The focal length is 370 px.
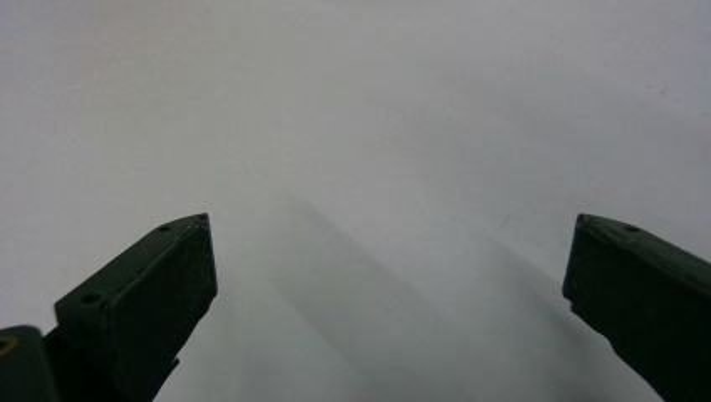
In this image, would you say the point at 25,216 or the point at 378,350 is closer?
the point at 378,350

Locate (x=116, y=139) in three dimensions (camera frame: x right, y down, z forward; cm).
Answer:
(-10.1, -2.6, 15.3)

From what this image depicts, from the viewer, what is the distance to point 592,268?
0.079m

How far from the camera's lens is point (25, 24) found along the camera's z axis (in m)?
0.195

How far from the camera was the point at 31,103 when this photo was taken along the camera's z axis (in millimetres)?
168

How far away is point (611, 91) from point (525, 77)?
0.103 ft

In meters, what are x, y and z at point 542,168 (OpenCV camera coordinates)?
(0.067, -0.012, 0.128)

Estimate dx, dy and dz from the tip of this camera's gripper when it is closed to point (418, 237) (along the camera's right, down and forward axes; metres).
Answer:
(0.012, 0.004, 0.009)

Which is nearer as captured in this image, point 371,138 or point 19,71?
point 371,138

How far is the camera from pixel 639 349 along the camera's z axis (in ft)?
0.230

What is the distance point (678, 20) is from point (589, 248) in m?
0.138

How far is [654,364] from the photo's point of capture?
0.223ft

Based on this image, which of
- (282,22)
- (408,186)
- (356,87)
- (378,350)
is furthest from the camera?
(282,22)

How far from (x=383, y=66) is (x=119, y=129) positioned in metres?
0.117

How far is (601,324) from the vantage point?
0.079m

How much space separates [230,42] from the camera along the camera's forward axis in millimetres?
172

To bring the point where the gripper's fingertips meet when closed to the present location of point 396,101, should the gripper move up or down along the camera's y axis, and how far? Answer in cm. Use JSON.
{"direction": "up", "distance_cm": 4.9}

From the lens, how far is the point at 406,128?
0.462ft

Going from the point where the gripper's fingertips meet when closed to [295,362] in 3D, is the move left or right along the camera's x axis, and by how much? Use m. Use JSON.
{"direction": "left", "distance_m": 0.026}

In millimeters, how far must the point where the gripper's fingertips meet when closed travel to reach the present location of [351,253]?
16

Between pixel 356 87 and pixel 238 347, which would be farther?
pixel 356 87

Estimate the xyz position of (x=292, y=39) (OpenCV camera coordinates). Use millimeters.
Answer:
(-29, -76, 169)

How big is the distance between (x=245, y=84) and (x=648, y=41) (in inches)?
6.63

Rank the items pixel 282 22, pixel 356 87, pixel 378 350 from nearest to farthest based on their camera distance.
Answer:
pixel 378 350, pixel 356 87, pixel 282 22

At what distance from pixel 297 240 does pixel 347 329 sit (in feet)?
0.112

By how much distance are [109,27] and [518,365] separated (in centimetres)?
23.6

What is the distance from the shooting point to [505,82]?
0.477ft
